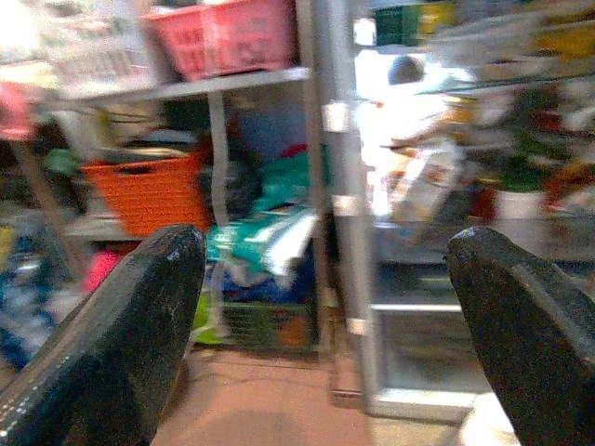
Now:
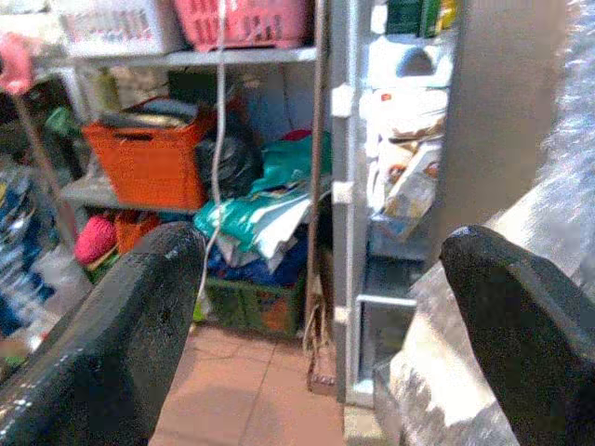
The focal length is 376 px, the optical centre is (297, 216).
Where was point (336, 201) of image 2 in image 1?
[339, 213]
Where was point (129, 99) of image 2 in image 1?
[126, 134]
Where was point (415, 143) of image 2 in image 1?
[413, 148]
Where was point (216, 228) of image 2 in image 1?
[223, 251]
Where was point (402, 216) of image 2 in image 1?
[408, 222]
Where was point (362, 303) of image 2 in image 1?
[377, 312]
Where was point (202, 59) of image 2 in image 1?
[193, 89]
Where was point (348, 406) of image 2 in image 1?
[374, 417]
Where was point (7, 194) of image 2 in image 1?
[12, 238]
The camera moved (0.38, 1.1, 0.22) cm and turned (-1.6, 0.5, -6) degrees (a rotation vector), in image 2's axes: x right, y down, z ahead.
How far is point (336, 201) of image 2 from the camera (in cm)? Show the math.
Match in image 1: (339, 213)
Lens distortion: small
Corrected for the turn = (339, 213) rotated by (1.6, -0.5, 6) degrees = (336, 207)
Disparity in y = 207 - 201 = 6 px, too small to triangulate
Estimated depth ~ 59.2 cm
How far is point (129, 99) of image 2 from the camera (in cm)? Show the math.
Match in image 1: (126, 134)
Lens distortion: small
Corrected for the turn = (126, 134) rotated by (1.6, -0.5, 6) degrees = (131, 105)
Disparity in y = 105 - 99 = 6 px, too small to triangulate
Estimated depth ~ 114.4 cm
